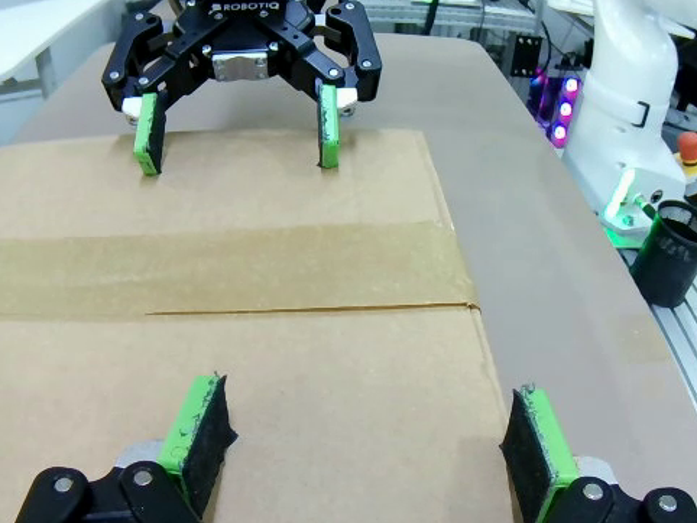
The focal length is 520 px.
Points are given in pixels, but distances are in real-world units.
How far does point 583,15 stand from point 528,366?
5.128ft

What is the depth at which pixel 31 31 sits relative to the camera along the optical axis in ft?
2.818

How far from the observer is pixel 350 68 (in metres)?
0.270

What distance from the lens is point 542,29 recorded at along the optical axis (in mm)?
1428

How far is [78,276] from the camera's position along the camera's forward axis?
0.629 ft

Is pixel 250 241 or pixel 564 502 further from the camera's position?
pixel 250 241

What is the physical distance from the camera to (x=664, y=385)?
0.960 feet

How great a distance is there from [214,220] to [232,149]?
6.7 centimetres

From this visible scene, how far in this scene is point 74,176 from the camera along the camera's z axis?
0.804 feet

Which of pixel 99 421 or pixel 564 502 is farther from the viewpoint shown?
pixel 99 421

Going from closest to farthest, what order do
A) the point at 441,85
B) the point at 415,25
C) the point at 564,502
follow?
the point at 564,502
the point at 441,85
the point at 415,25

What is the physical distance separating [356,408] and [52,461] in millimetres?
95

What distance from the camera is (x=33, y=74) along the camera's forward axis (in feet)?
2.971

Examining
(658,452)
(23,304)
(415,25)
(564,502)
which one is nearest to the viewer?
(564,502)

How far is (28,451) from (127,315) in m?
0.062

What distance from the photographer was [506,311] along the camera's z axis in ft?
1.104

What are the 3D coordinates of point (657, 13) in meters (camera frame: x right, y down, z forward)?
(0.345, -0.278, 0.470)

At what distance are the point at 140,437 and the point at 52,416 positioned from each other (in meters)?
0.033

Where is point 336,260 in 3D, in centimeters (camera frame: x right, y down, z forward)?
(-0.5, 0.0, 21.0)

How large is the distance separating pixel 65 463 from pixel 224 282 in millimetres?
91

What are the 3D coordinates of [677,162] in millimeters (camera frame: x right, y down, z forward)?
(443, -134, 603)

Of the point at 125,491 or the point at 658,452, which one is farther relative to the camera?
the point at 658,452

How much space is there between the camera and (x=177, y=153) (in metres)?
0.269
